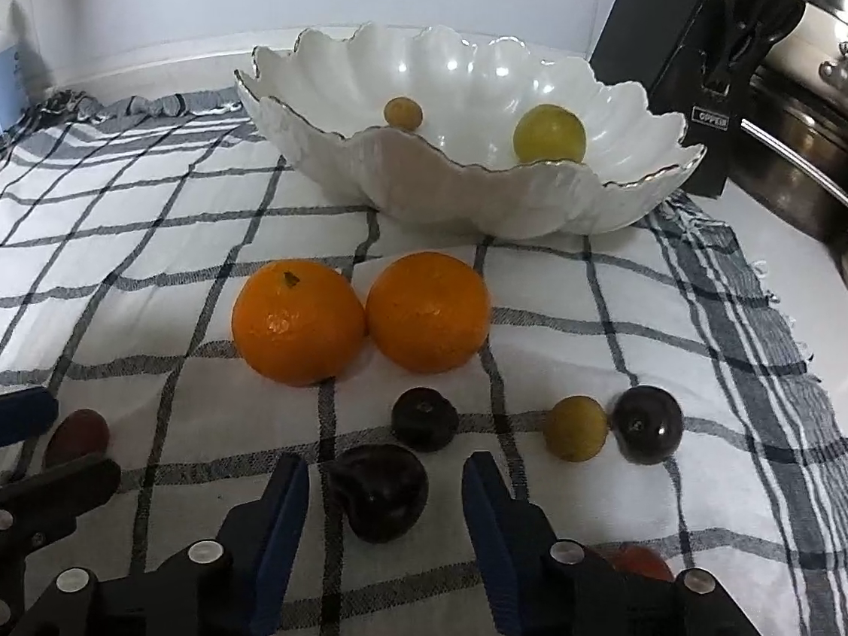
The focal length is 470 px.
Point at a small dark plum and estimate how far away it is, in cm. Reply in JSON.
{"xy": [424, 419], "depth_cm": 14.8}
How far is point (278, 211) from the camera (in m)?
0.247
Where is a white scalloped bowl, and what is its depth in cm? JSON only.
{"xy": [454, 196], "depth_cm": 18.2}
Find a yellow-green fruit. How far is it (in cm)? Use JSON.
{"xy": [575, 427], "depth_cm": 14.2}
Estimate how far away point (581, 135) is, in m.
0.256
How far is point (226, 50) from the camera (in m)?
0.372
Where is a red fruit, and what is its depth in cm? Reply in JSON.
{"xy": [642, 562], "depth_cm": 11.5}
